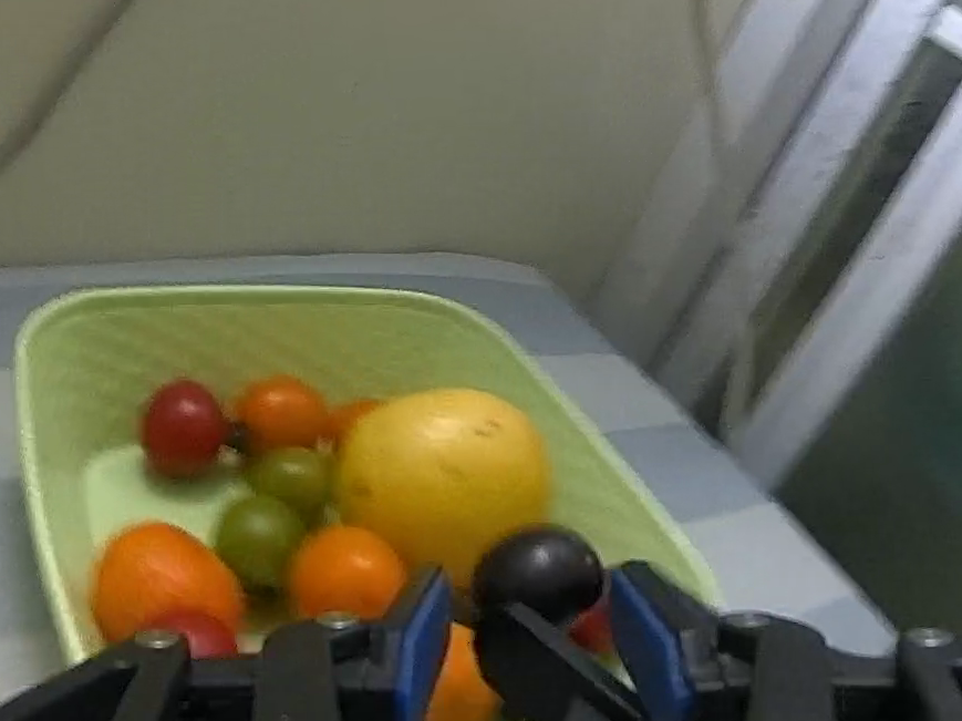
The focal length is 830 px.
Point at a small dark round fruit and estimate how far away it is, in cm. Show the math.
Location: (538, 567)
Edges: (534, 610), (544, 527)
Span in pixels = sqrt((544 - 534)^2 + (610 - 527)^2) = 84 px
True span: about 1.6 cm
Depth = focal length * true span / span in pixels = 830 * 1.6 / 84 = 15.8 cm
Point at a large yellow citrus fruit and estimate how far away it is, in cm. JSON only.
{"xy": [441, 472], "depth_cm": 22.2}
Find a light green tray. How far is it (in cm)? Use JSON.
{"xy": [95, 352], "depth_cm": 23.5}
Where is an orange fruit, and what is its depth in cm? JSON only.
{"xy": [151, 572], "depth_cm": 17.6}
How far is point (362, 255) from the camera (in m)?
0.44
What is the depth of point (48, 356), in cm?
21.2
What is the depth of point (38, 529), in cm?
15.5
